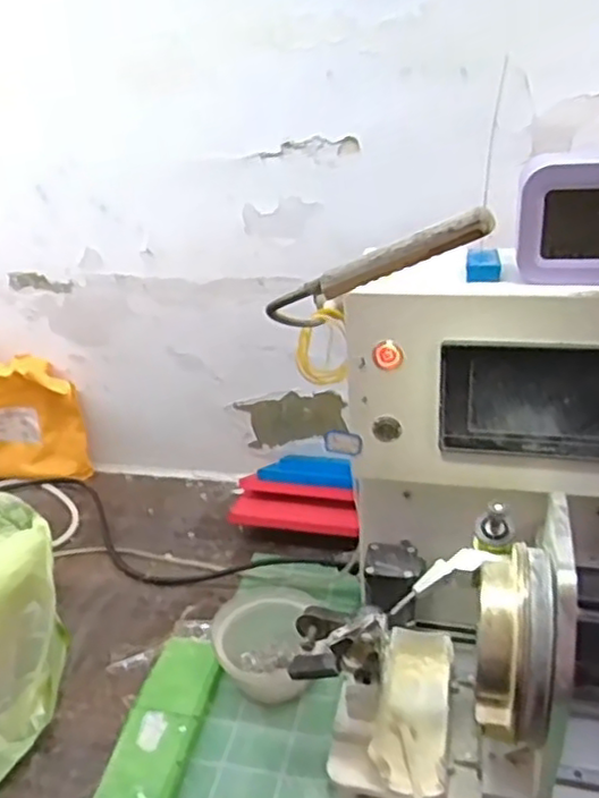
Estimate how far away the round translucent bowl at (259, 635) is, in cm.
63.1
